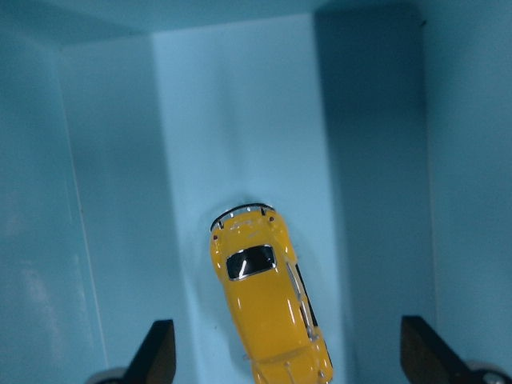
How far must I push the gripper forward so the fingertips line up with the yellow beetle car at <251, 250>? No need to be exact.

About 4 centimetres, forward only.

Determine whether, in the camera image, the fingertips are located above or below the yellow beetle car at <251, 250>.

The fingertips appear below the yellow beetle car at <251, 250> in the camera image.

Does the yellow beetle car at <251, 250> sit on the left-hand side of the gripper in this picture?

Yes

